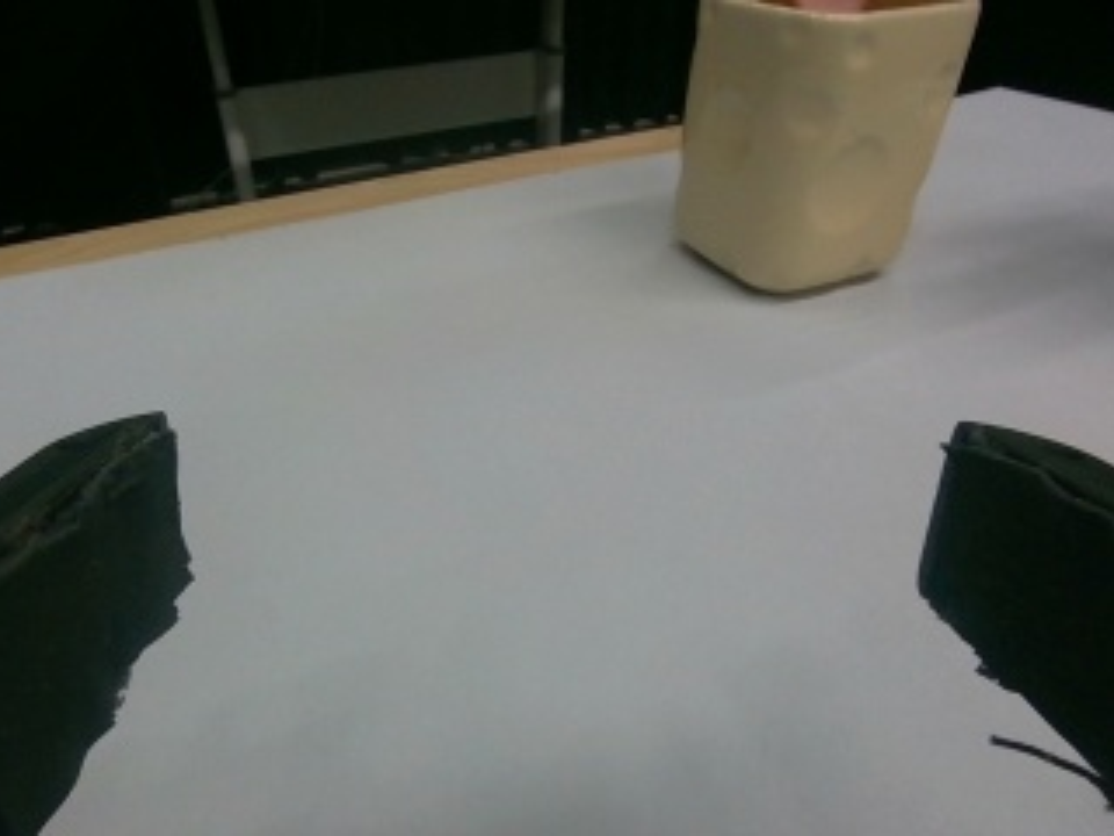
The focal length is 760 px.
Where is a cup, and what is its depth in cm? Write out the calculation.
Position in the image: (819, 141)
Edge pixels: (683, 129), (936, 153)
Size in pixels = √((936 - 683)² + (153 - 129)²) = 254 px
Real size ≈ 10.1 cm
Depth = focal length × real size / size in pixels = 760 × 10.1 / 254 = 30.2 cm
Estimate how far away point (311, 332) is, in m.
0.313
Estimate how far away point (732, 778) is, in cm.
16.1
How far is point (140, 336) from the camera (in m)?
0.314
